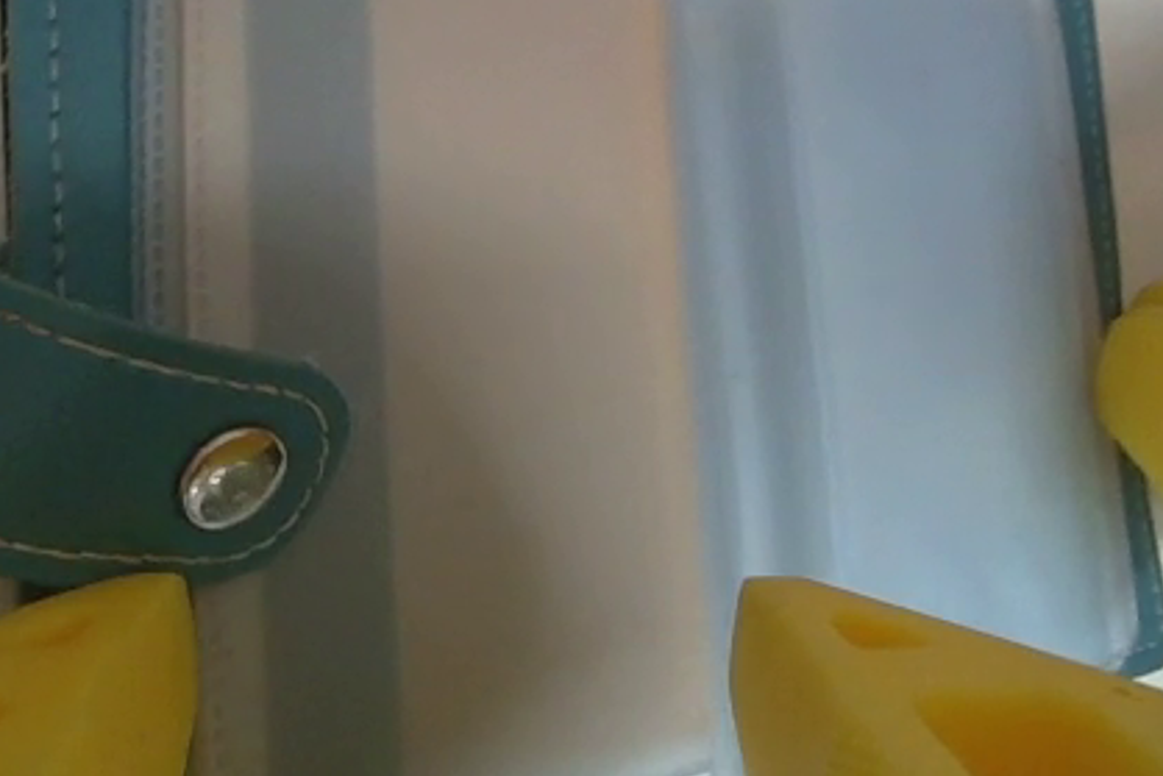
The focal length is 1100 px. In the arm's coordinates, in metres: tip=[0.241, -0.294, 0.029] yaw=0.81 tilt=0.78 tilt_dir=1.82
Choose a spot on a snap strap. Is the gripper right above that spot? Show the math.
Snap strap: pixel (95, 432)
Where the gripper would land: (394, 603)
Gap right in the picture ≈ -0.031 m
Gap up in the picture ≈ 0.016 m
Picture right, in the arm's axes = (cos(yaw), sin(yaw)) = (cos(0.81), sin(0.81)) = (0.689, 0.724)
Picture up, in the arm's axes = (-sin(yaw), cos(yaw)) = (-0.724, 0.689)
Move = gap right × picture right + gap up × picture up = -0.031 × (0.689, 0.724) + 0.016 × (-0.724, 0.689) = (-0.033, -0.011) m
Target = tip + move = (0.241, -0.294) + (-0.033, -0.011) = (0.208, -0.305) m
Length of the move = √((-0.033)² + (-0.011)²) = 0.035 m
Lined up (within 0.02 m)? 0.035 ≥ 0.02, so no
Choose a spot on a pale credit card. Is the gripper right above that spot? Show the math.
Pale credit card: pixel (479, 357)
Where the gripper would land: (394, 603)
Gap right in the picture ≈ 0.009 m
Gap up in the picture ≈ 0.024 m
Picture right, in the arm's axes = (cos(yaw), sin(yaw)) = (cos(0.81), sin(0.81)) = (0.689, 0.724)
Picture up, in the arm's axes = (-sin(yaw), cos(yaw)) = (-0.724, 0.689)
Move = gap right × picture right + gap up × picture up = 0.009 × (0.689, 0.724) + 0.024 × (-0.724, 0.689) = (-0.011, 0.023) m
Target = tip + move = (0.241, -0.294) + (-0.011, 0.023) = (0.230, -0.271) m
Length of the move = √((-0.011)² + 0.023²) = 0.025 m
Lined up (within 0.02 m)? 0.025 ≥ 0.02, so no
